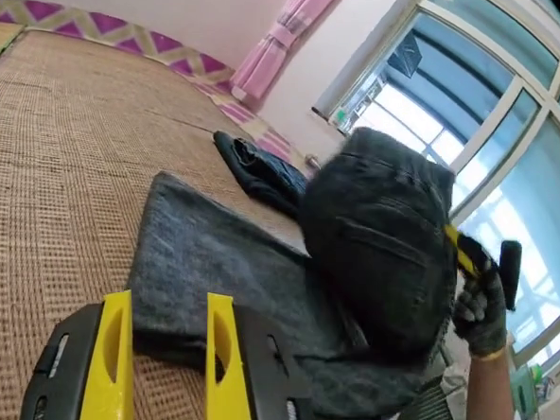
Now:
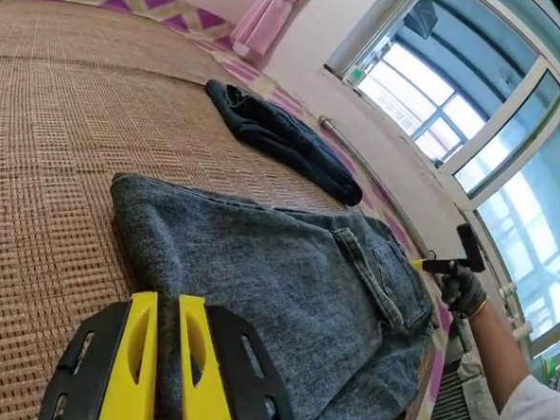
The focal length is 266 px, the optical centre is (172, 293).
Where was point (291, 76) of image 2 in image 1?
[282, 118]
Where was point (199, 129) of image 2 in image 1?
[195, 157]
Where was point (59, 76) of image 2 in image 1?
[90, 107]
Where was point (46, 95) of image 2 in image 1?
[82, 121]
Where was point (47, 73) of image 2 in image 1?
[81, 104]
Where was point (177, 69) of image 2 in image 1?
[180, 110]
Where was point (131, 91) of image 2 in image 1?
[145, 125]
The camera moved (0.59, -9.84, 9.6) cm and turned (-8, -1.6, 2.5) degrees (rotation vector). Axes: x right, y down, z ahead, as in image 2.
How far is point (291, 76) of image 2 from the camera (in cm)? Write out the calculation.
Match in image 1: (282, 118)
Lens distortion: too large to triangulate
Estimated depth: about 127.8 cm
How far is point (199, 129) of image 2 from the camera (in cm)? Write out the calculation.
Match in image 1: (195, 157)
Lens distortion: too large to triangulate
Estimated depth: about 42.0 cm
